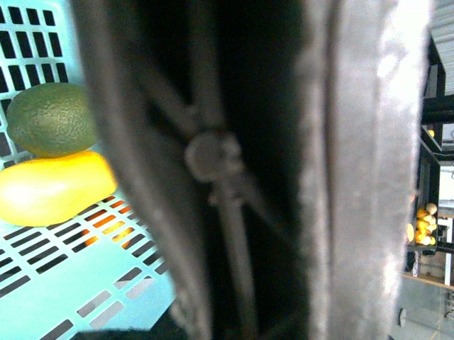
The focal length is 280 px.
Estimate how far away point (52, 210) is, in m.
0.237
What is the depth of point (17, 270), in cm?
22.6
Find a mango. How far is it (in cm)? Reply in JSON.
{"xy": [53, 187], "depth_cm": 23.6}
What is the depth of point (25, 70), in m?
0.258
